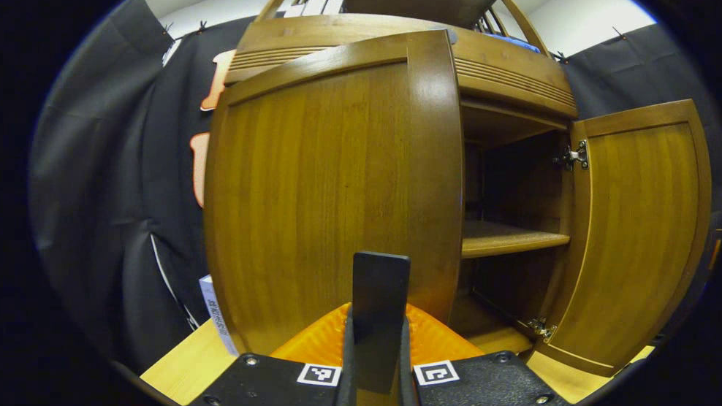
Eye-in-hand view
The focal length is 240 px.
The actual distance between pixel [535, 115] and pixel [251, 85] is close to 15.5 in.
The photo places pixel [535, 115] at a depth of 10.3 in.
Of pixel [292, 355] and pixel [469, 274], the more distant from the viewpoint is pixel [469, 274].
